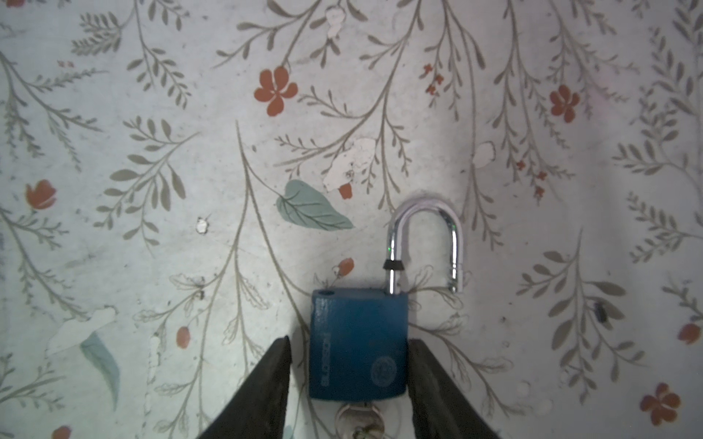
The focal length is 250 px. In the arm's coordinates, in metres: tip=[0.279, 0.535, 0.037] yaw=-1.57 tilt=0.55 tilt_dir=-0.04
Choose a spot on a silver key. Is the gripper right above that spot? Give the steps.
Silver key: pixel (357, 418)
Where the gripper would land: (346, 352)
Offset right in the picture ~ 0.004 m
Offset up in the picture ~ -0.025 m
Picture right, in the arm's axes = (cos(yaw), sin(yaw)) = (cos(-1.57), sin(-1.57)) = (0.001, -1.000)
Picture up, in the arm's axes = (-sin(yaw), cos(yaw)) = (1.000, 0.001)
Move = offset right * picture right + offset up * picture up = 0.004 * (0.001, -1.000) + (-0.025) * (1.000, 0.001) = (-0.025, -0.004) m
Goal = tip + move = (0.279, 0.535) + (-0.025, -0.004) = (0.254, 0.531) m
Distance to move = sqrt((-0.025)**2 + (-0.004)**2) = 0.025 m
Lined up (within 0.02 m)? 0.025 >= 0.02, so no
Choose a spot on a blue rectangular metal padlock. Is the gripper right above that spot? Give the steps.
Blue rectangular metal padlock: pixel (359, 365)
Where the gripper would land: (346, 352)
Offset right in the picture ~ 0.005 m
Offset up in the picture ~ -0.001 m
Picture right, in the arm's axes = (cos(yaw), sin(yaw)) = (cos(-1.57), sin(-1.57)) = (0.001, -1.000)
Picture up, in the arm's axes = (-sin(yaw), cos(yaw)) = (1.000, 0.001)
Move = offset right * picture right + offset up * picture up = 0.005 * (0.001, -1.000) + (-0.001) * (1.000, 0.001) = (-0.001, -0.005) m
Goal = tip + move = (0.279, 0.535) + (-0.001, -0.005) = (0.278, 0.530) m
Distance to move = sqrt((-0.001)**2 + (-0.005)**2) = 0.005 m
Lined up (within 0.02 m)? 0.005 < 0.02, so yes
